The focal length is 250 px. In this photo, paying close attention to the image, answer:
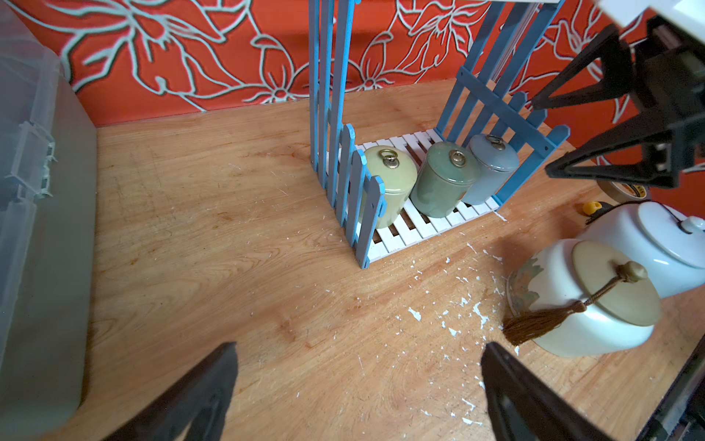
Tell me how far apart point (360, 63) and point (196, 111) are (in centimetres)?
37.2

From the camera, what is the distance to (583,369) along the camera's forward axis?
0.328 meters

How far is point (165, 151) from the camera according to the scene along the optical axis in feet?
1.352

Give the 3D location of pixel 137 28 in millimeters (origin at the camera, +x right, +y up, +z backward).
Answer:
(-338, 266, -380)

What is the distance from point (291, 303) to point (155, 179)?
0.932ft

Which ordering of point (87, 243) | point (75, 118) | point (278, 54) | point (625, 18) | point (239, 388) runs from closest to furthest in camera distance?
point (625, 18)
point (239, 388)
point (87, 243)
point (75, 118)
point (278, 54)

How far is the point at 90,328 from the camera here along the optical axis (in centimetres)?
26.7

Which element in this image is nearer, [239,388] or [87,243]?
[239,388]

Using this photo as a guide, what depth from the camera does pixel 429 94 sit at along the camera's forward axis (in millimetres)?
659

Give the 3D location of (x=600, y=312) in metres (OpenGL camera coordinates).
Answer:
(0.267, -0.102, -0.269)

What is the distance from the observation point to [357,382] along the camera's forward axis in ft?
0.915

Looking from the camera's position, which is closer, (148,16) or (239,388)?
(239,388)

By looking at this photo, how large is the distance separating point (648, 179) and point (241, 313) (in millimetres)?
405

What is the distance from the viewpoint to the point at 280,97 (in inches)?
21.98

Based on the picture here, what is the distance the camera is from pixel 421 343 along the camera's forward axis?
0.313m

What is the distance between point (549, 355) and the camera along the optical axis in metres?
0.331

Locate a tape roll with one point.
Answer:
[625, 189]

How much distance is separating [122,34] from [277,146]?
0.266 m
